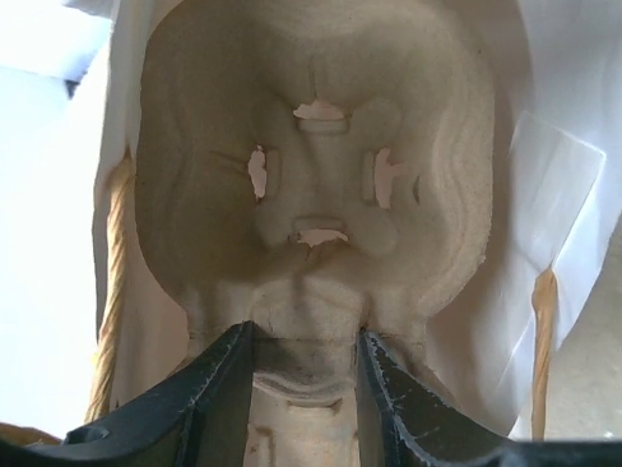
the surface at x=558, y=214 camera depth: 17.9cm
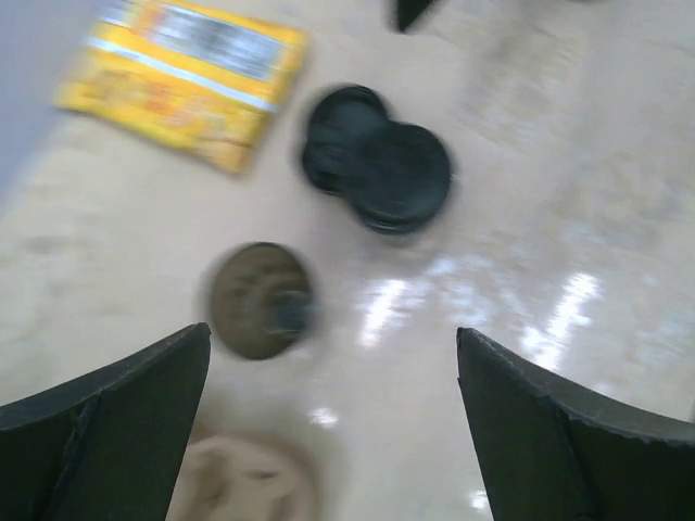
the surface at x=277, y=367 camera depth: 38.5cm
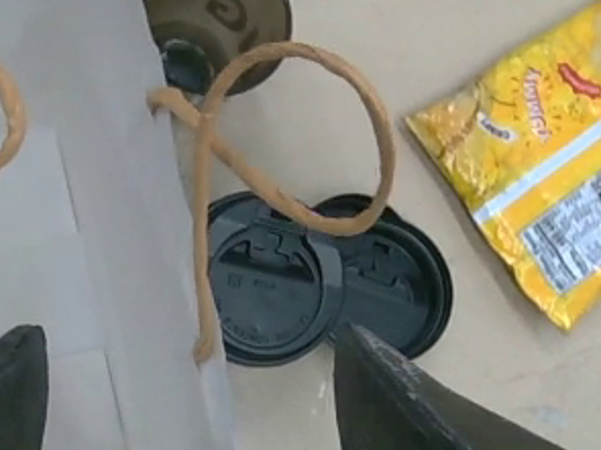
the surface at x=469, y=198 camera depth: 54.1cm
